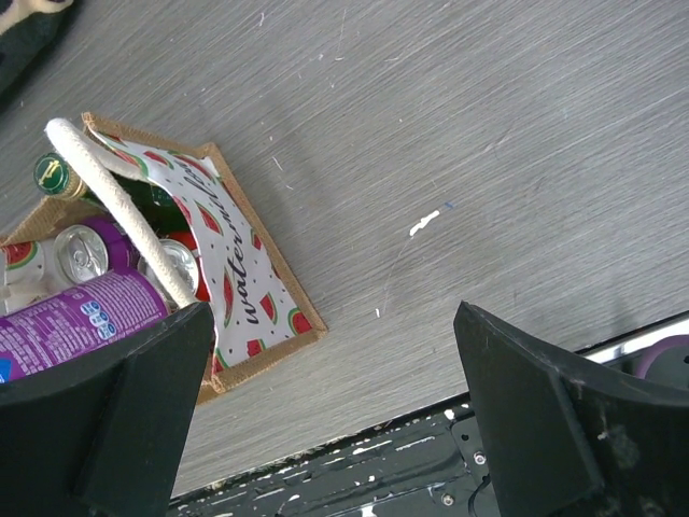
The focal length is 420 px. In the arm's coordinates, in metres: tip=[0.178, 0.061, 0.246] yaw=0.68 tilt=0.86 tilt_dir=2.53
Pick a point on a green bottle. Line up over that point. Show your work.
Green bottle: pixel (58, 182)
Where the gripper would land: (418, 268)
Error right in the picture ≈ -0.181 m
Error up in the picture ≈ 0.059 m
Picture right, in the arm's axes = (cos(yaw), sin(yaw)) = (cos(0.68), sin(0.68)) = (0.778, 0.629)
Picture up, in the arm's axes = (-sin(yaw), cos(yaw)) = (-0.629, 0.778)
Move = error right × picture right + error up × picture up = -0.181 × (0.778, 0.629) + 0.059 × (-0.629, 0.778) = (-0.178, -0.068) m
Goal = tip + move = (0.178, 0.061) + (-0.178, -0.068) = (0.000, -0.007) m
Distance to move = √((-0.178)² + (-0.068)²) = 0.191 m
Already lined up (within 0.02 m)? 0.191 ≥ 0.02, so no
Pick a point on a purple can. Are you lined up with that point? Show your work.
Purple can: pixel (106, 309)
Where the gripper would land: (418, 268)
Error right in the picture ≈ -0.163 m
Error up in the picture ≈ -0.016 m
Picture right, in the arm's axes = (cos(yaw), sin(yaw)) = (cos(0.68), sin(0.68)) = (0.778, 0.629)
Picture up, in the arm's axes = (-sin(yaw), cos(yaw)) = (-0.629, 0.778)
Move = error right × picture right + error up × picture up = -0.163 × (0.778, 0.629) + (-0.016) × (-0.629, 0.778) = (-0.117, -0.115) m
Goal = tip + move = (0.178, 0.061) + (-0.117, -0.115) = (0.061, -0.054) m
Distance to move = √((-0.117)² + (-0.115)²) = 0.164 m
Lined up (within 0.02 m)? 0.164 ≥ 0.02, so no
